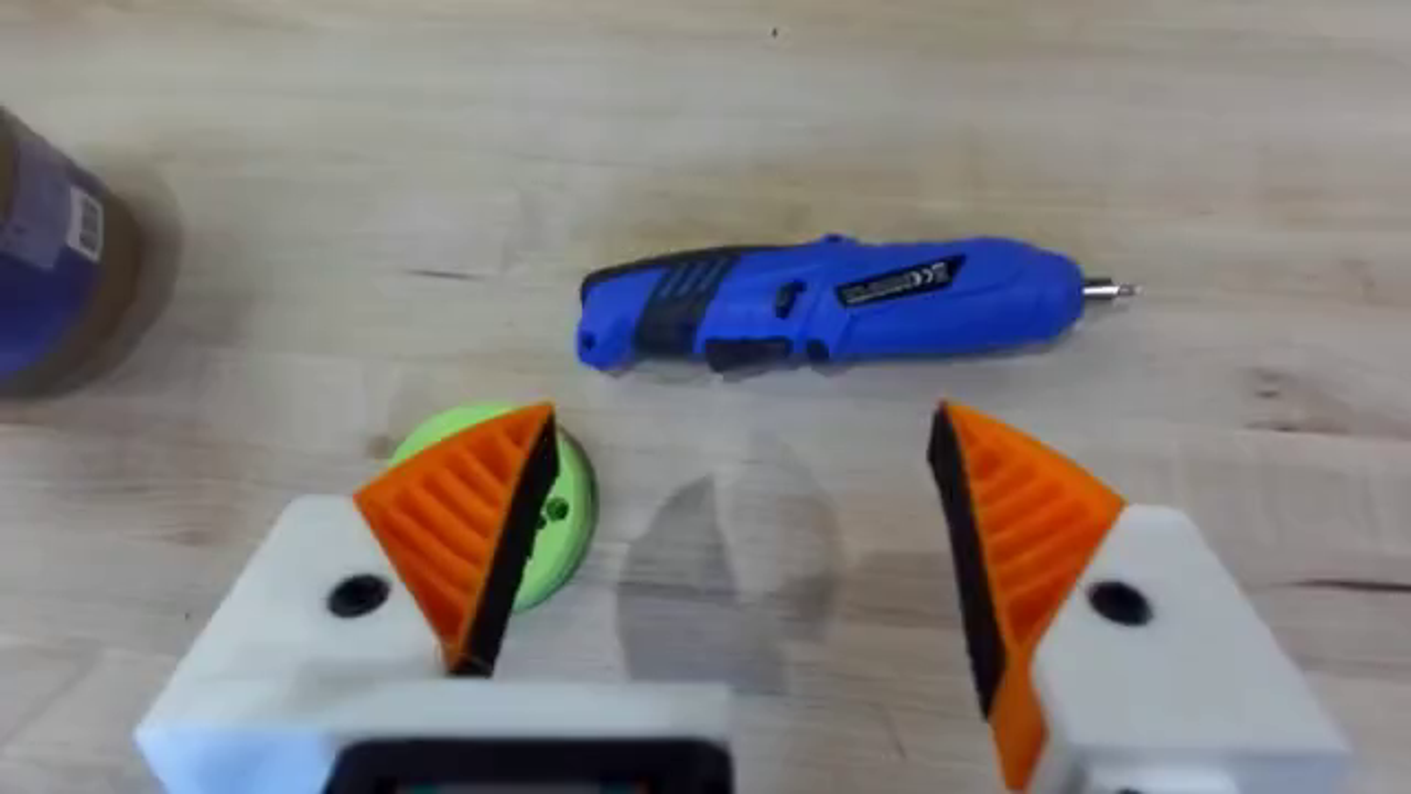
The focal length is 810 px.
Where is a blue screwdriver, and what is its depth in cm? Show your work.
Pixel: (830, 305)
Edges: (579, 323), (1104, 280)
Apparent size = sqrt((1104 - 579)^2 + (323 - 280)^2) = 527 px
Physical size ≈ 22.3 cm
Distance from the camera = focal length * physical size / apparent size = 810 * 22.3 / 527 = 34.3 cm
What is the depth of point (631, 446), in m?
0.353
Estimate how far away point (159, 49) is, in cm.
44.4
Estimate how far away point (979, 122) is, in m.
0.380
